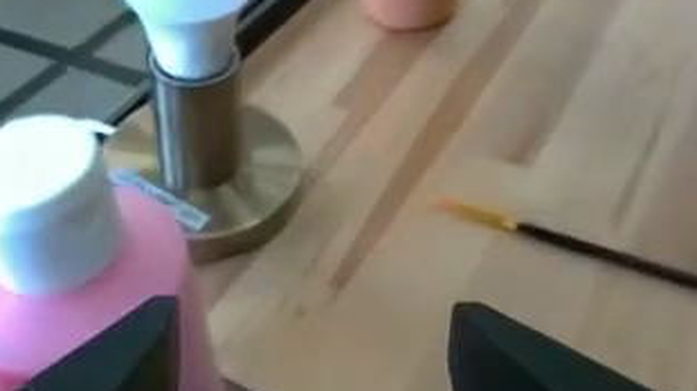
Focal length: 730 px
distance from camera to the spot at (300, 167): 0.347 m
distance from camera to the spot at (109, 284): 0.130 m
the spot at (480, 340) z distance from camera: 0.094 m
